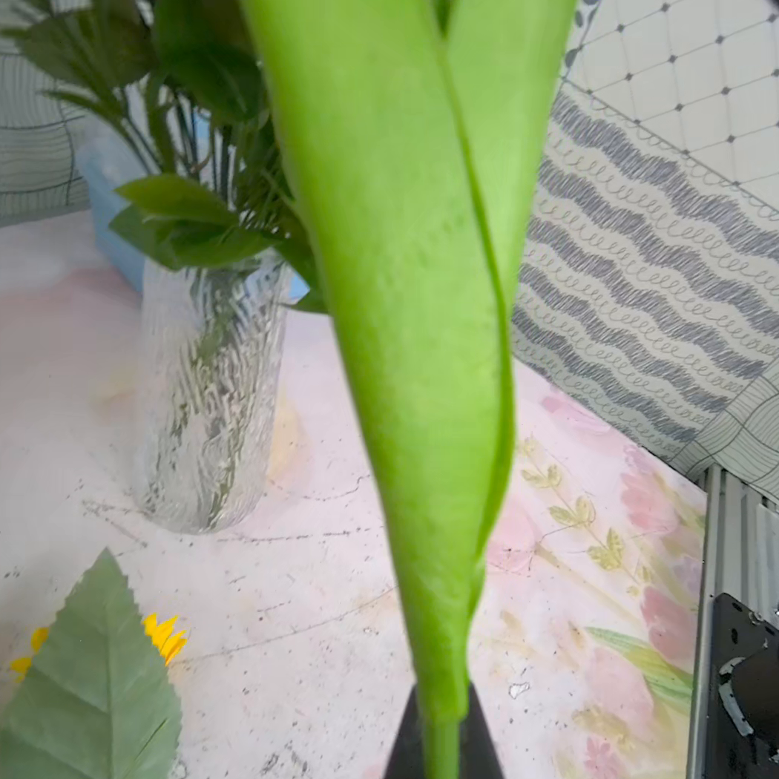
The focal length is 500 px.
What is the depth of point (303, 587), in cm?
34.2
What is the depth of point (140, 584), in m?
0.305
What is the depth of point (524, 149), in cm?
6.0
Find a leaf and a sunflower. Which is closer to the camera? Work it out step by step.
Leaf: pixel (89, 731), depth ≈ 22.3 cm
Sunflower: pixel (168, 639), depth ≈ 26.6 cm
Comparison: 22.3 < 26.6
Closer to the camera: leaf
